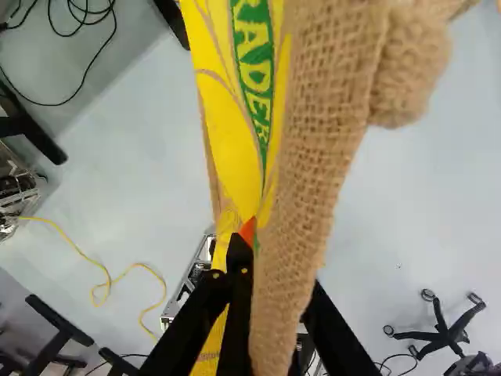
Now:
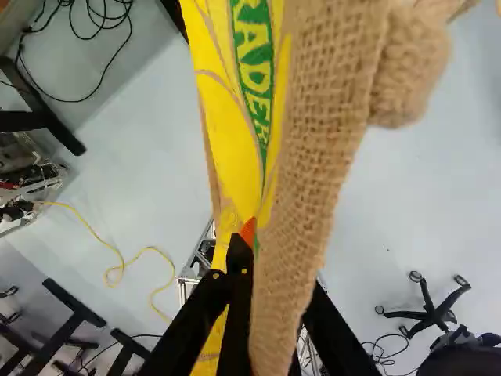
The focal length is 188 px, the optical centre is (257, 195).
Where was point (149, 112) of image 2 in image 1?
[137, 116]
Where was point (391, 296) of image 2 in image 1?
[401, 316]
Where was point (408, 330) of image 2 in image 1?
[418, 350]
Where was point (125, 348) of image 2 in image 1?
[114, 368]
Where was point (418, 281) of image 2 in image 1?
[431, 300]
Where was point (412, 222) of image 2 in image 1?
[427, 237]
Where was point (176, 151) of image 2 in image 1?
[167, 160]
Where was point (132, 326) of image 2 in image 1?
[121, 345]
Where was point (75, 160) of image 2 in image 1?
[56, 170]
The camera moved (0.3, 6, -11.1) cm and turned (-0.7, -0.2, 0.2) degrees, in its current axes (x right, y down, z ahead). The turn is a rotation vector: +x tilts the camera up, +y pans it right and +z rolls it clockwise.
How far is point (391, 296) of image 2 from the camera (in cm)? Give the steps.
Match in image 1: (401, 316)
Lens distortion: small
Without the rotation = (401, 316) rotated by (0.7, 0.2, -0.2) degrees = (401, 313)
Shift in y = 313 - 296 = 17 px
Pixels from centre = 313 - 195 = 118 px
Depth = (focal length · move down - pixels from centre · move ahead) / shift = (188 · 6 - 118 · (-11.1)) / 17 = (1128 - (-1309.8)) / 17 = 2437.8 / 17 = 143.4 cm
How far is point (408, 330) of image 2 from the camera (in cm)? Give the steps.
Match in image 1: (418, 350)
Lens distortion: too large to triangulate
Depth ≈ 154.7 cm
